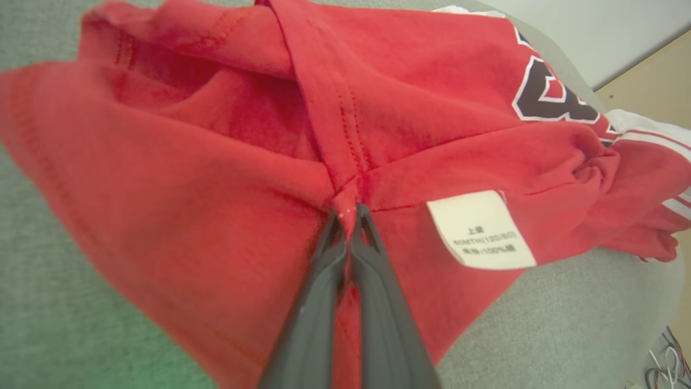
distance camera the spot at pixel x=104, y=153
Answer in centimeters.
7.1
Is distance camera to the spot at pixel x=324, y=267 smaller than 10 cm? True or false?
true
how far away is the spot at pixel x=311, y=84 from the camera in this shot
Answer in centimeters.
10.1
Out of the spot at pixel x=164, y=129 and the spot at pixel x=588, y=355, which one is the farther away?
spot at pixel x=588, y=355
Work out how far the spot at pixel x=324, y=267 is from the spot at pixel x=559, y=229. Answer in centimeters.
12.5
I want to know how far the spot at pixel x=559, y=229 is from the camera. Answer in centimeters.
12.8
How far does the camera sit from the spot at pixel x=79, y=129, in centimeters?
7.0
